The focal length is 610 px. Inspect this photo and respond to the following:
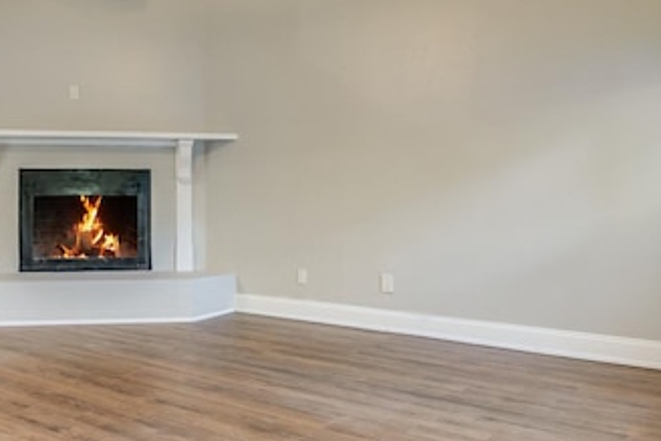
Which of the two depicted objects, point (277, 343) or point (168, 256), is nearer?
point (277, 343)

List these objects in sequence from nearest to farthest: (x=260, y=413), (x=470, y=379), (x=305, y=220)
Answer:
(x=260, y=413)
(x=470, y=379)
(x=305, y=220)

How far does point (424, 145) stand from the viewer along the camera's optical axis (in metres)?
4.15

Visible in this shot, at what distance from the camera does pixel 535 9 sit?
12.4 ft

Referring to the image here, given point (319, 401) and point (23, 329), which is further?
point (23, 329)

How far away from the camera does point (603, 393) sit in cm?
312

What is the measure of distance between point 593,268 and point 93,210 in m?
3.56

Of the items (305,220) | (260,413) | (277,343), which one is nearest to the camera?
(260,413)

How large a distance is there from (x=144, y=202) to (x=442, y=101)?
96.7 inches

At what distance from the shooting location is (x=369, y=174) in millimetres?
4351

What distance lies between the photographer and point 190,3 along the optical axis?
4.94m

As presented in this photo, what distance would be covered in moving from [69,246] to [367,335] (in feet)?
8.10

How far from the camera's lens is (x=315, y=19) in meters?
4.51

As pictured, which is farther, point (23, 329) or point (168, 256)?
point (168, 256)

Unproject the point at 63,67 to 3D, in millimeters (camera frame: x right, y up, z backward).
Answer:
(-2176, 1248, -4683)

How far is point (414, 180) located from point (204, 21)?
2.26 m

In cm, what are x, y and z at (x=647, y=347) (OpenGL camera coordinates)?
(163, -66, -357)

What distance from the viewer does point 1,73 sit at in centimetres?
455

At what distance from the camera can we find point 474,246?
4.01 m

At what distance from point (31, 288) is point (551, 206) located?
347 centimetres

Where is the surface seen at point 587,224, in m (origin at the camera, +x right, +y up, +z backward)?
(1.39, -0.01, -3.69)

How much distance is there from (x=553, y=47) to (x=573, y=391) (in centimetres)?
191

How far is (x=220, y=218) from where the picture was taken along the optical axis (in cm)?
497
